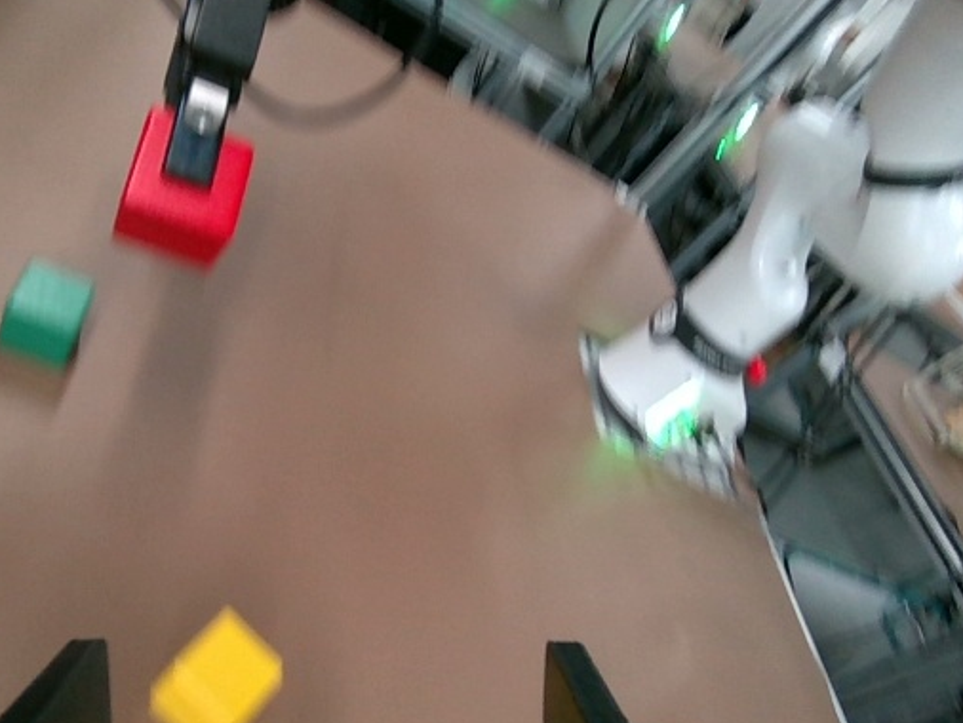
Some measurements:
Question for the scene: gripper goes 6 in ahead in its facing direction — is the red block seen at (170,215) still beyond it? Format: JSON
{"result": true}
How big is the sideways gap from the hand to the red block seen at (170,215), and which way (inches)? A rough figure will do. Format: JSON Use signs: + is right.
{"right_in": -4}
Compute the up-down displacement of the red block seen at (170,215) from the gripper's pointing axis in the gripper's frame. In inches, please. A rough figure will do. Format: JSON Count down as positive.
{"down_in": -5}
